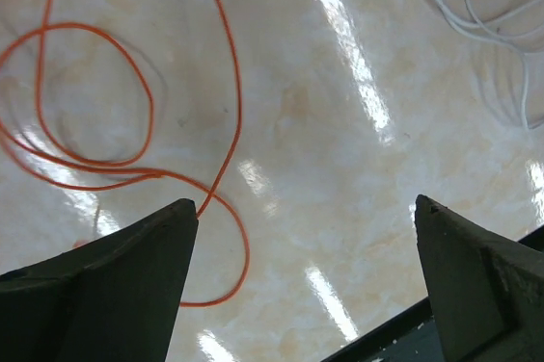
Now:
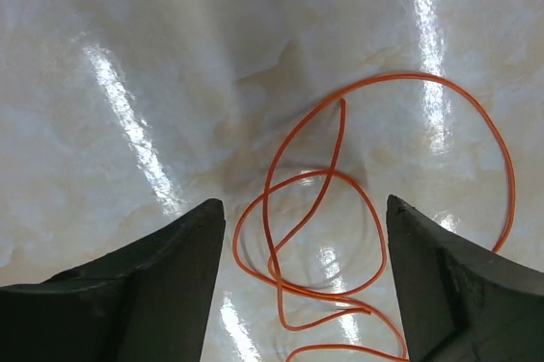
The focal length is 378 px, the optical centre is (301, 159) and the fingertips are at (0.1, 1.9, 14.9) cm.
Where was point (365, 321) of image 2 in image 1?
[171, 189]
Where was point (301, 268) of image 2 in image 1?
[81, 141]
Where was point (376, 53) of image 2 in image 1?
out of view
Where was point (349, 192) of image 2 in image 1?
[104, 45]
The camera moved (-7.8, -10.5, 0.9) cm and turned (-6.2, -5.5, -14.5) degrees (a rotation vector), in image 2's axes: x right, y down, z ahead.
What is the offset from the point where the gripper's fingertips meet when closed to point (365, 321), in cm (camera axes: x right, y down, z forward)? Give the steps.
Same point in image 1: (171, 189)
Lens distortion: small
With the camera's turn undone = (171, 189) rotated by (6.2, 5.5, 14.5) degrees = (212, 120)
Shift in y = 120 - 321 = -201 px
Pixels from centre = 120 - 159 = -39 px
Depth = (focal length * move down - pixels from centre * move ahead) / shift = (378 * (-10.5) - (-39) * 0.9) / (-201) = (-3969 - (-35.1)) / (-201) = -3933.9 / (-201) = 19.6 cm
Right of the camera = (x - centre x) * depth / focal length = (365 - 301) * 19.6 / 378 = 3.3 cm
Down from the camera = (y - centre y) * depth / focal length = (321 - 159) * 19.6 / 378 = 8.4 cm
From the fingertips = (right, down, depth) - fingertips = (3.3, 8.4, 19.6) - (0.1, 1.9, 14.9) = (3.2, 6.5, 4.7) cm
Is that point where the fingertips would close? no
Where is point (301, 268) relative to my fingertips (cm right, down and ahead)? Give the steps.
Same point in image 1: (81, 141)
Lens distortion: small
With the camera's turn undone = (81, 141) rotated by (6.2, 5.5, 14.5) degrees = (139, 53)
Shift in y = 53 - 268 = -215 px
Pixels from centre = 53 - 159 = -106 px
Depth = (focal length * move down - pixels from centre * move ahead) / shift = (378 * (-10.5) - (-106) * 0.9) / (-215) = (-3969 - (-95.4)) / (-215) = -3873.6 / (-215) = 18.0 cm
Right of the camera = (x - centre x) * depth / focal length = (301 - 301) * 18.0 / 378 = 0.0 cm
Down from the camera = (y - centre y) * depth / focal length = (268 - 159) * 18.0 / 378 = 5.2 cm
From the fingertips = (right, down, depth) - fingertips = (0.0, 5.2, 18.0) - (0.1, 1.9, 14.9) = (-0.1, 3.3, 3.1) cm
Is that point where the fingertips would close? no
